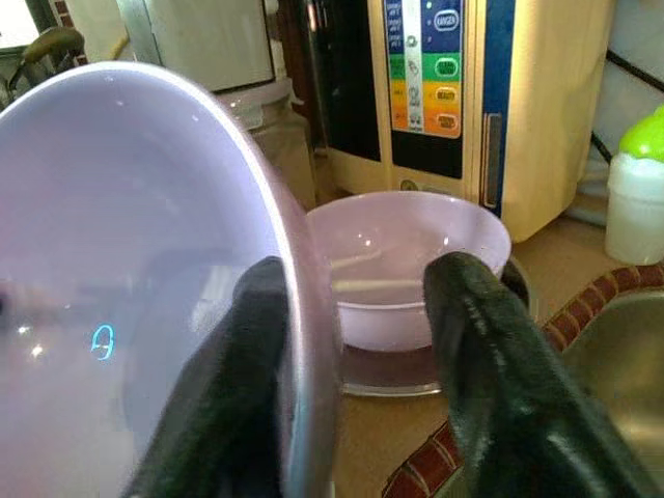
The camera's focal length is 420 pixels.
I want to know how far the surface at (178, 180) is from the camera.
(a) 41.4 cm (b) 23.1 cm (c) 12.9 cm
(c)
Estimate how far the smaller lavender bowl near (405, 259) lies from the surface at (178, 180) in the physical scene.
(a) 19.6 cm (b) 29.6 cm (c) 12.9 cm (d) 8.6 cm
(a)
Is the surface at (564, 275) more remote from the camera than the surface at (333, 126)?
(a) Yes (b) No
(b)
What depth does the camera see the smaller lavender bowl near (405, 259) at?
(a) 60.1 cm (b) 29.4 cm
(b)
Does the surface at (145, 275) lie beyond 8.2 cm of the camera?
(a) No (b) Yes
(b)
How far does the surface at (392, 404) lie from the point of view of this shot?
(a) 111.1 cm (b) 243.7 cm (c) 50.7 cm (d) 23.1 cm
(d)
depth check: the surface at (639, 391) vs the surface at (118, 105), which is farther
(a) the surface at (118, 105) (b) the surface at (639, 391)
(b)
